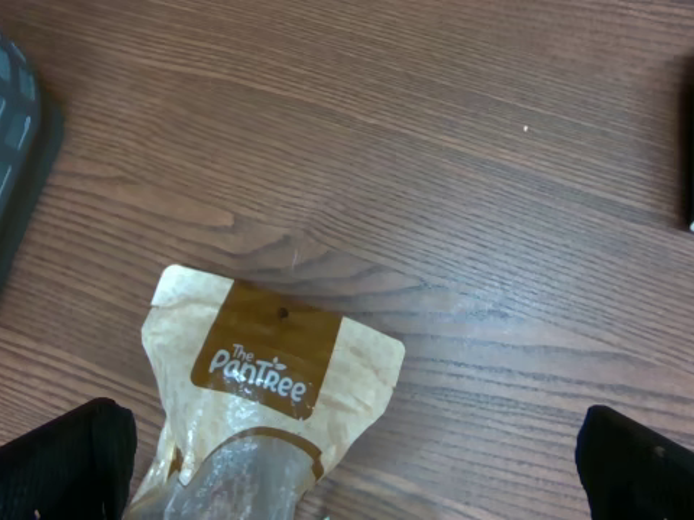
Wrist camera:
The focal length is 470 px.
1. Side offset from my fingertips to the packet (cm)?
left by 3.9
